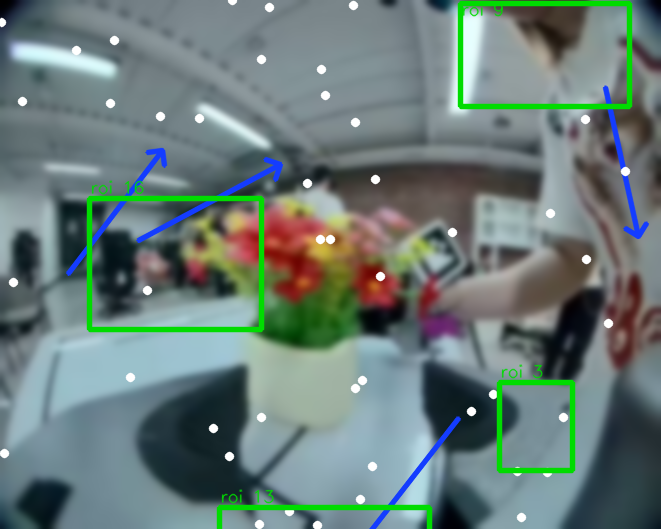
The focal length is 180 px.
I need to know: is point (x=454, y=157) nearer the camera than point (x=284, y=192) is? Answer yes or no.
Yes
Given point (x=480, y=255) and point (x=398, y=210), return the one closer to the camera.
Point (x=480, y=255)
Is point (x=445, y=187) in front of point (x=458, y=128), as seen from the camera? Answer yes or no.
No
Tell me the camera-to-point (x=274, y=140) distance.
~299 centimeters
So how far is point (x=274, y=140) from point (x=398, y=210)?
~257 centimeters
